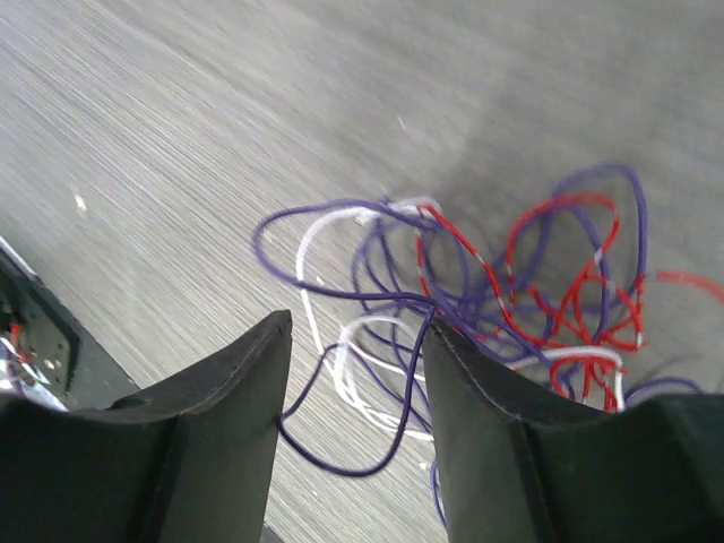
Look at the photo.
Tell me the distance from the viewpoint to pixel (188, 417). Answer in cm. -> About 6.2 cm
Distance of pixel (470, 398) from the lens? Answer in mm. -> About 81 mm
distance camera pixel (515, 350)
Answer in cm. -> About 16.1 cm
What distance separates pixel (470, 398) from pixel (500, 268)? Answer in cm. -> About 8.4 cm
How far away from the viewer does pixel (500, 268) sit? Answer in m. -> About 0.156 m
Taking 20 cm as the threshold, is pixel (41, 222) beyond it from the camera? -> Yes
